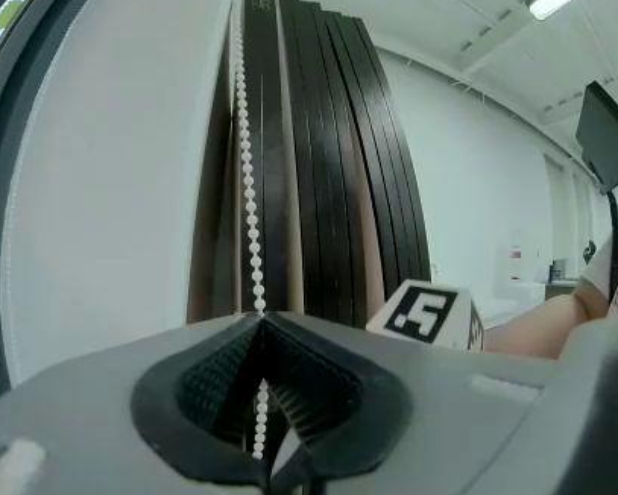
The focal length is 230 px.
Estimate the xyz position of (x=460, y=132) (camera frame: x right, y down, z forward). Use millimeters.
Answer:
(1402, -938, 1781)

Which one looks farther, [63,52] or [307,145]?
[307,145]

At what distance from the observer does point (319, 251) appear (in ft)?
1.45

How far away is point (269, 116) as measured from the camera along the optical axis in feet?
0.94

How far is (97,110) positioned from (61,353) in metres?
0.31

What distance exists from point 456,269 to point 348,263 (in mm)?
1647

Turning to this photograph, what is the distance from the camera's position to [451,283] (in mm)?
1702

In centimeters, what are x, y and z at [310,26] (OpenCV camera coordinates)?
(3.6, -55.1, 42.5)

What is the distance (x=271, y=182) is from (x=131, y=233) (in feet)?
0.60

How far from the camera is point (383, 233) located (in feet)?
1.58

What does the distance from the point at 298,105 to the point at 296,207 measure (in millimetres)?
218

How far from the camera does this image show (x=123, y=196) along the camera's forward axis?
0.621 ft

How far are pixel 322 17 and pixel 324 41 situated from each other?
10.4cm

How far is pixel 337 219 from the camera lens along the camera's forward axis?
0.45 m

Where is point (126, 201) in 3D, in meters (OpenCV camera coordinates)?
(-0.193, -0.044, 0.191)

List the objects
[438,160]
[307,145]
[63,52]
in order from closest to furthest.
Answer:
[63,52]
[307,145]
[438,160]

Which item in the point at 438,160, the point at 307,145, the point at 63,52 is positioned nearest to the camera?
the point at 63,52

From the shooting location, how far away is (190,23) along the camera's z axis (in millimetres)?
189

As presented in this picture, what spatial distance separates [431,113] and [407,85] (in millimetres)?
304

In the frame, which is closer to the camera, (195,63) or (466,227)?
(195,63)

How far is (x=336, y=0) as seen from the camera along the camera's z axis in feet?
3.64

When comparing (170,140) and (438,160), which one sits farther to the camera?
(438,160)

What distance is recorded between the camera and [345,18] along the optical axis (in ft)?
1.50
